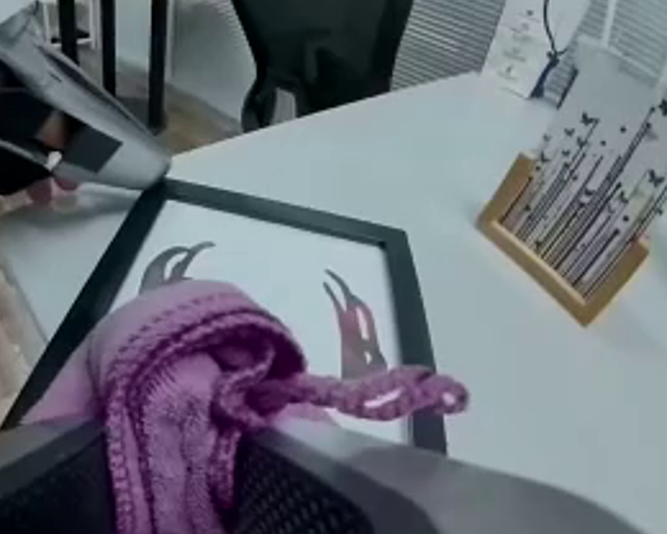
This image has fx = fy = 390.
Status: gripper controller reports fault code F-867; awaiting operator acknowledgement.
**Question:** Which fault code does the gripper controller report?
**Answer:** The gripper controller reports fault code F-867.

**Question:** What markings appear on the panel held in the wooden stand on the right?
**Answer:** The panel is marked with dark stripes and small butterfly shapes.

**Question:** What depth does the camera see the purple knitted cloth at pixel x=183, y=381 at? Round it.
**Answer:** About 4 inches.

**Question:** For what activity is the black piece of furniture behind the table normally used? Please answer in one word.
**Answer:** Sitting

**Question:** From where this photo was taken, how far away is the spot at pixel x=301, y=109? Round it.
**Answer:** Roughly 35 inches from the viewpoint.

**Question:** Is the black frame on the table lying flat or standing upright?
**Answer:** The black frame is lying flat on the table.

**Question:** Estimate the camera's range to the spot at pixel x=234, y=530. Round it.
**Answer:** Its depth is about 4 inches.

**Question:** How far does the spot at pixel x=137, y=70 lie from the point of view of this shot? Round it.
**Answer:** Approximately 84 inches.

